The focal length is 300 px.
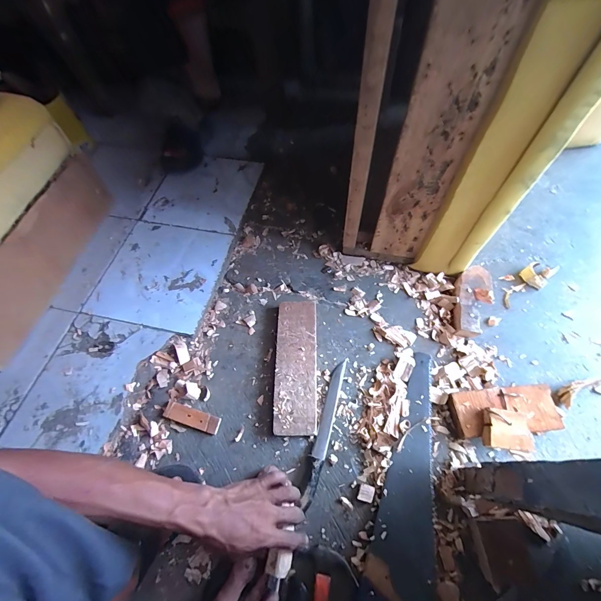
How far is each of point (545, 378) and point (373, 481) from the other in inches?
15.67

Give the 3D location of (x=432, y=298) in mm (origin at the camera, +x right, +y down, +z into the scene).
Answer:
(296, -4, 662)

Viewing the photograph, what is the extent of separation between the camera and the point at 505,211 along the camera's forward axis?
1.705 ft

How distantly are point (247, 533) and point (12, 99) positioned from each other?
860mm

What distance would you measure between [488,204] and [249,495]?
605mm

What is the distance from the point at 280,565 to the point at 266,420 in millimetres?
213

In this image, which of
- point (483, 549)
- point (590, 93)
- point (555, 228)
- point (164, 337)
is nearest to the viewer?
point (590, 93)

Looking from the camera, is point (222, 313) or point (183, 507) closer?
point (183, 507)

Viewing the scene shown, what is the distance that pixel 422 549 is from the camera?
44.7 cm

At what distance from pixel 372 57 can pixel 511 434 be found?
1.962ft

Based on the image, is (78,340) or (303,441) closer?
(303,441)

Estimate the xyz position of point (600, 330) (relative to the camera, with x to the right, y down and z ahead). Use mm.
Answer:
(627, 63, 617)

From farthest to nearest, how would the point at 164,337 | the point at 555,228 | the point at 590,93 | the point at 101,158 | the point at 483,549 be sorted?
1. the point at 101,158
2. the point at 555,228
3. the point at 164,337
4. the point at 483,549
5. the point at 590,93

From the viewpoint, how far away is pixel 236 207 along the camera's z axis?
82.5cm

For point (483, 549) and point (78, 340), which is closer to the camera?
point (483, 549)

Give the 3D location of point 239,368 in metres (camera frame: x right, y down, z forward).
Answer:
(-0.130, 0.144, 0.626)

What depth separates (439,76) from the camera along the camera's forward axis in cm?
38.0

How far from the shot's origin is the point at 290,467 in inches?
20.98

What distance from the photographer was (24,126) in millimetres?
573

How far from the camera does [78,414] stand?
58.4cm

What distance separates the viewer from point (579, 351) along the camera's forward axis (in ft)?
1.976

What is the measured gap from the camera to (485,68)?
366mm

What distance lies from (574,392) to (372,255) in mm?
464
